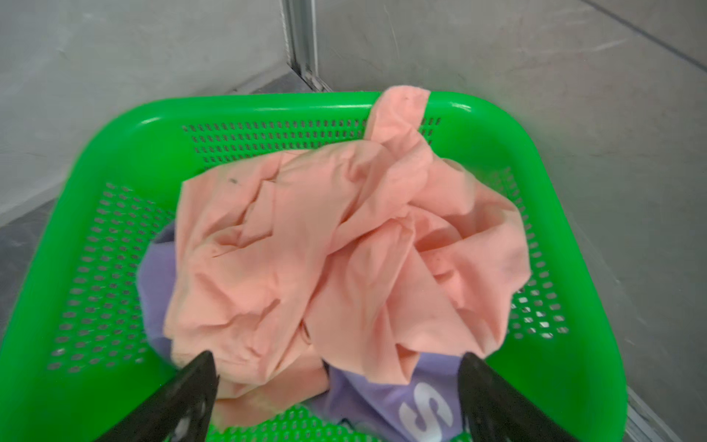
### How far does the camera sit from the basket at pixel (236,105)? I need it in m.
approx. 0.216 m

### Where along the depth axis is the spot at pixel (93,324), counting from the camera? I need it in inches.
approx. 7.1 in

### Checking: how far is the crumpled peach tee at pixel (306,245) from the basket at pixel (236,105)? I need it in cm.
approx. 13.1 cm

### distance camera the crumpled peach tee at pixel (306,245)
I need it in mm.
approx. 194 mm

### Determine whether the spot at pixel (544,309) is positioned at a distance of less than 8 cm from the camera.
nope

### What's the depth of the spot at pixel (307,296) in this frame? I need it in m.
approx. 0.186 m

